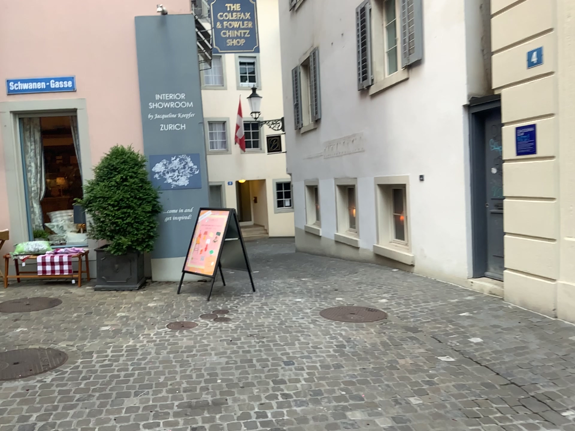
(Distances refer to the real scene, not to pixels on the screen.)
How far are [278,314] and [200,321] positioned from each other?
799 millimetres

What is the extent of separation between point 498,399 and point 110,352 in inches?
111

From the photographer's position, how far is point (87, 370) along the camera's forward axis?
3.39 metres

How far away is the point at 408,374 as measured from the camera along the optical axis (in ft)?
10.9

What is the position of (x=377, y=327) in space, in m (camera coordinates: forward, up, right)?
(4.42, -1.03, 0.87)

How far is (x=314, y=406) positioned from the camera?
9.38 feet

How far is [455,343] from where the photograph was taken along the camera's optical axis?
3930 millimetres

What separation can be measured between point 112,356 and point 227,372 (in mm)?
967

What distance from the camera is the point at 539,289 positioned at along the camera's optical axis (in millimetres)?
4609

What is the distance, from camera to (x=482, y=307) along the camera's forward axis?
4945mm

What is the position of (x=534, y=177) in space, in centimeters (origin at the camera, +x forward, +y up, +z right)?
(476, 38, 250)

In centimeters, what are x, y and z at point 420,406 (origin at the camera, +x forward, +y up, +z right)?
(287, -114, 82)

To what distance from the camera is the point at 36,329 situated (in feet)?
14.5

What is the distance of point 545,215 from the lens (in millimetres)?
4523

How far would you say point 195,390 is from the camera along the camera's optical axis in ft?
10.0
